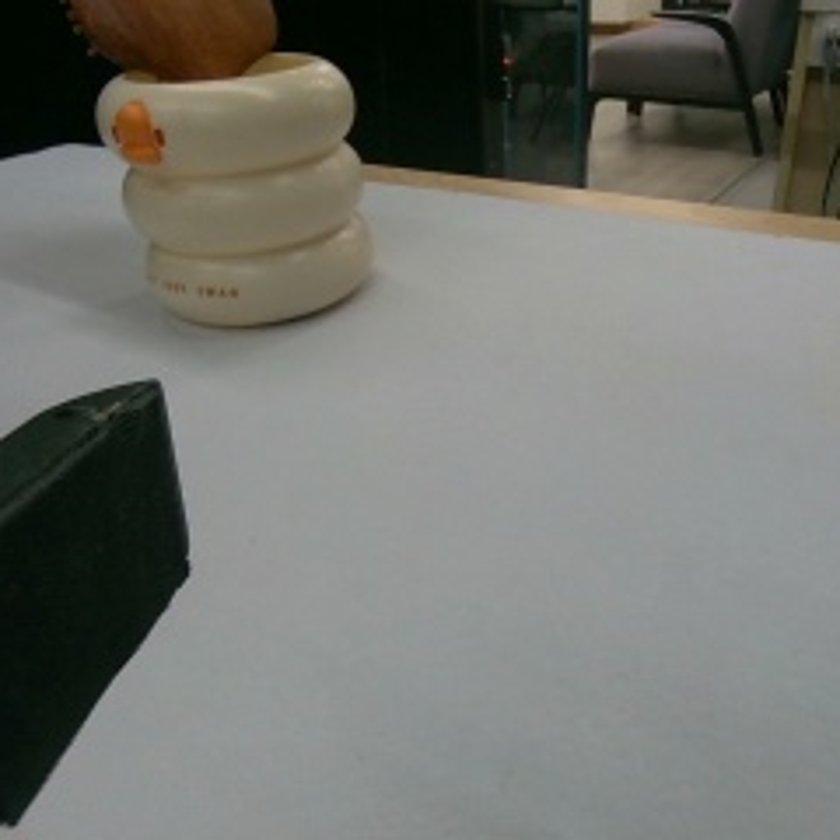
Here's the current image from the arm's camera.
the cream holder at (243, 183) grasp width = 0.097 meters
viewer distance to the orange beak = 0.281 meters
the cream holder at (243, 183) range from camera = 0.298 meters
distance between the orange beak at (134, 131) and the cream holder at (243, 183) = 0.041 meters
